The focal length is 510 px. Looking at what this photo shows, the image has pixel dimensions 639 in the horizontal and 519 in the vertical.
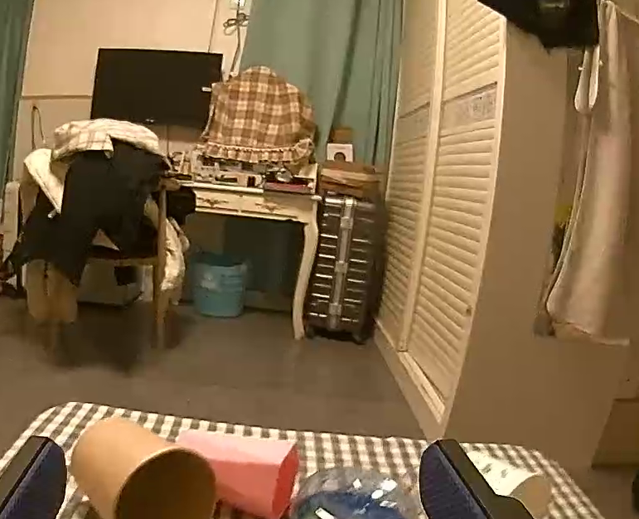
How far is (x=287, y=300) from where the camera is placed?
2808mm

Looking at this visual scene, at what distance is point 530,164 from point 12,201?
2518 millimetres

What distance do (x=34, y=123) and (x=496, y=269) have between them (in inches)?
109.19

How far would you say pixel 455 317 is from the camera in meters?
1.690

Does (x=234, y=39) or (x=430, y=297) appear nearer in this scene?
(x=430, y=297)

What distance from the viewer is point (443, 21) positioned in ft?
6.597

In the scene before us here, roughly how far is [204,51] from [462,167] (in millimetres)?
1717

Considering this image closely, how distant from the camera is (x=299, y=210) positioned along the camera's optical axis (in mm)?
2452

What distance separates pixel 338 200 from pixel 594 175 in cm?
136.4

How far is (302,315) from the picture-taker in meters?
2.566

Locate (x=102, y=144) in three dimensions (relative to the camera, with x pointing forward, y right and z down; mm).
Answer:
(1586, -719, -402)

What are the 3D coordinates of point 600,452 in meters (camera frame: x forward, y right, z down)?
(1.519, 1.023, 0.639)

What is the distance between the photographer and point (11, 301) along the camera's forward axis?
235.7 centimetres

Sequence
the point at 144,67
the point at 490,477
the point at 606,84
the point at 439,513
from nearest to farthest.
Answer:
the point at 439,513, the point at 490,477, the point at 606,84, the point at 144,67

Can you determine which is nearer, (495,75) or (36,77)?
(495,75)

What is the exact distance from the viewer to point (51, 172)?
1.649 meters

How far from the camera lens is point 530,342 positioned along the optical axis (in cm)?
140.5

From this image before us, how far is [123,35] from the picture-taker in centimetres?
267.9

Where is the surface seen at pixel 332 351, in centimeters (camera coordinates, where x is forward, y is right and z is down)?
(243.3, 6.7, 43.8)

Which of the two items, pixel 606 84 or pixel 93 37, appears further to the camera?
pixel 93 37

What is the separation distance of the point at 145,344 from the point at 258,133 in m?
1.256

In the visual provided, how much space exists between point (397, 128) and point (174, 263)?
148.4cm

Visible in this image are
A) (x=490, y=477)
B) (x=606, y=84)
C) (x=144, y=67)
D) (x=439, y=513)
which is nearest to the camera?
(x=439, y=513)
